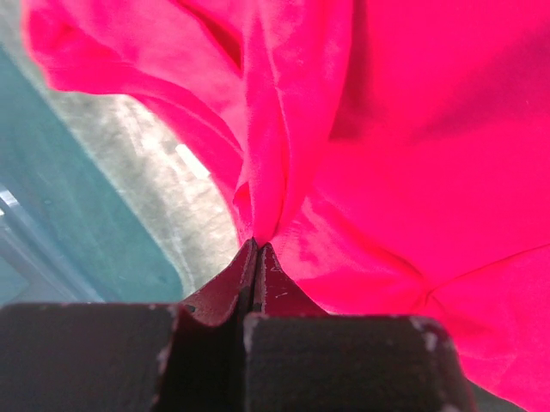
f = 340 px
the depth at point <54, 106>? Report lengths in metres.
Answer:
about 0.259 metres
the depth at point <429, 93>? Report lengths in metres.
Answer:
about 0.160 metres
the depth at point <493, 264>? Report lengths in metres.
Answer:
about 0.195 metres
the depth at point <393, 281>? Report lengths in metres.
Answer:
about 0.217 metres
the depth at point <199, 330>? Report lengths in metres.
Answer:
about 0.042 metres
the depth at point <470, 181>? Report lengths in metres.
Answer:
about 0.178 metres
